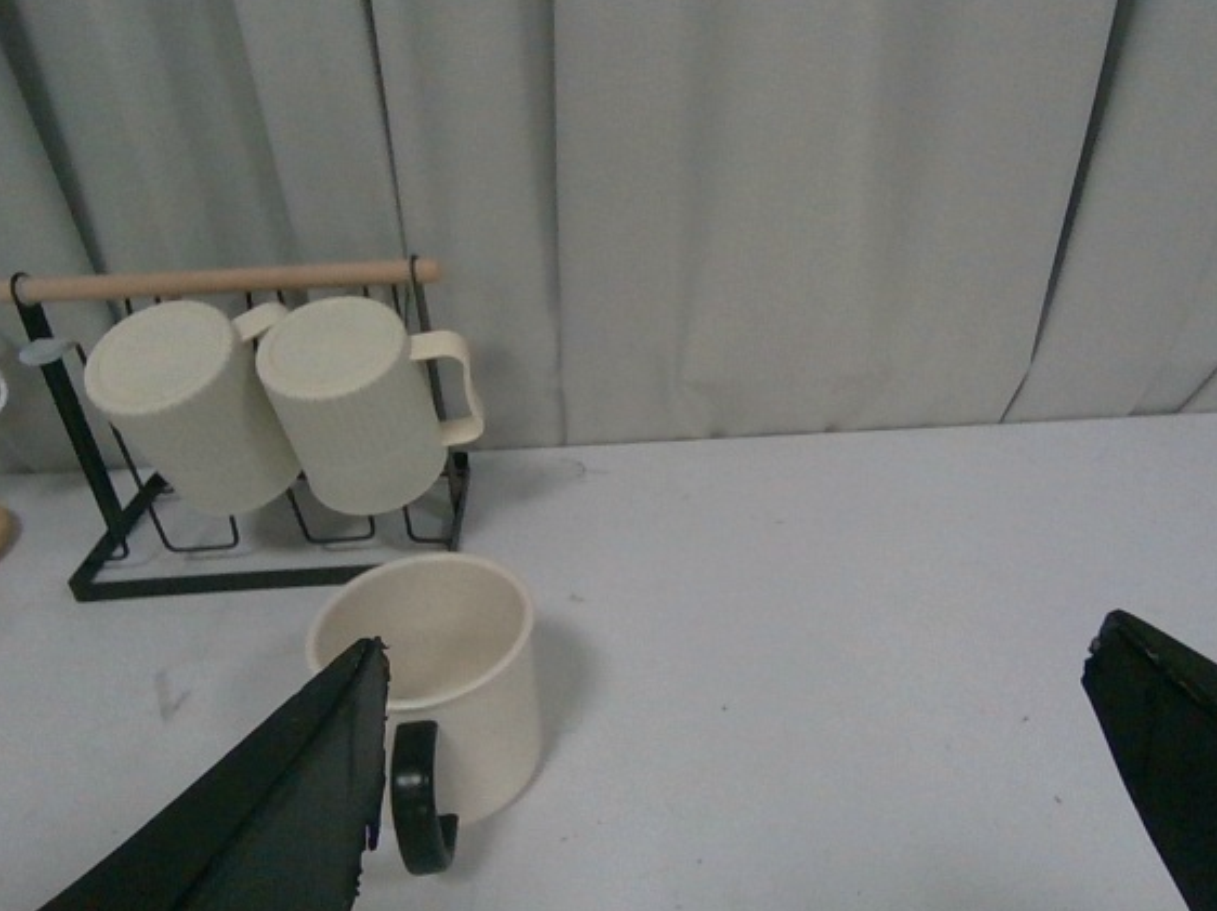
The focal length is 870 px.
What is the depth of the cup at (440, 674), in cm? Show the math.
Physical span: about 12.0 cm
Edges: (386, 562), (504, 806)
Span in the image = sqrt((504 - 386)^2 + (806 - 562)^2) = 271 px
Depth = focal length * physical span / span in the image = 870 * 12.0 / 271 = 38.5 cm
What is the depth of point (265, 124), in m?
0.499
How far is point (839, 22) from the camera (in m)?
0.483
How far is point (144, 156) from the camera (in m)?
0.493
